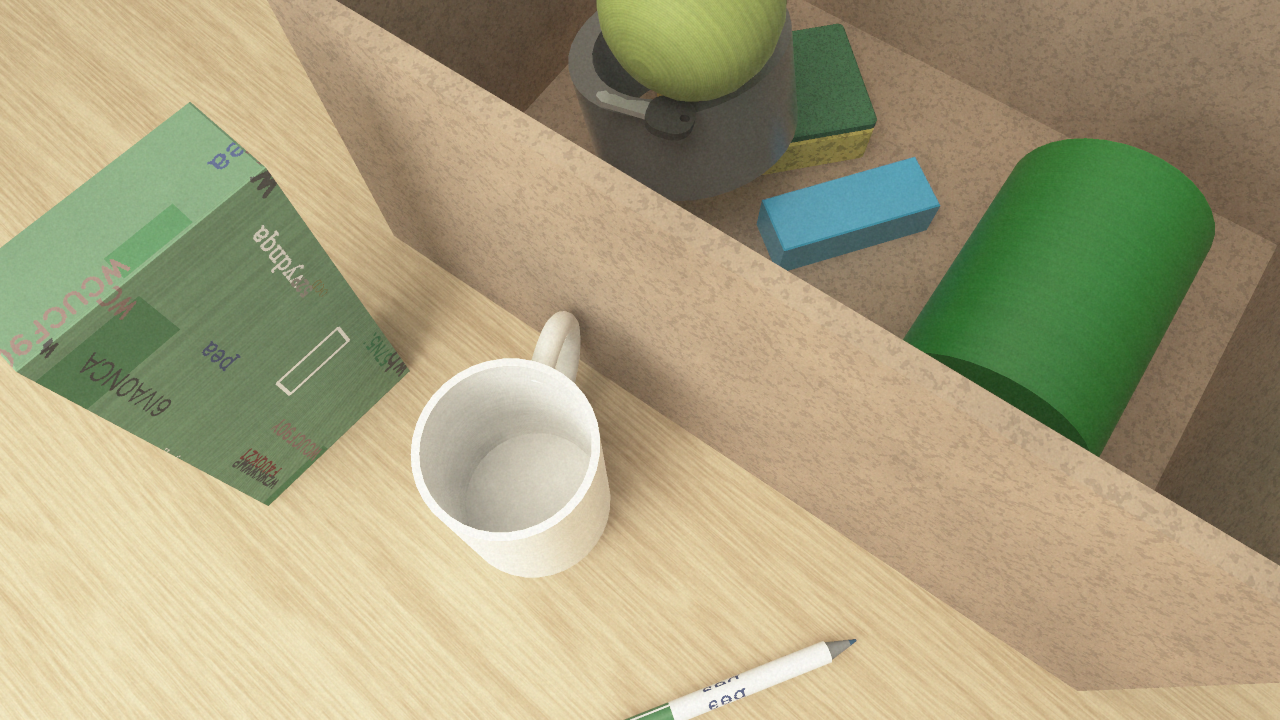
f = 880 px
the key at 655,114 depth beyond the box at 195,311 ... 2.5 inches
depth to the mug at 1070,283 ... 12.3 inches
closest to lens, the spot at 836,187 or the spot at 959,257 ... the spot at 959,257
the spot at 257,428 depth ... 13.8 inches
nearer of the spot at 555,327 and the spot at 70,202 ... the spot at 70,202
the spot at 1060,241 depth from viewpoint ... 12.6 inches
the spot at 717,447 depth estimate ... 15.8 inches
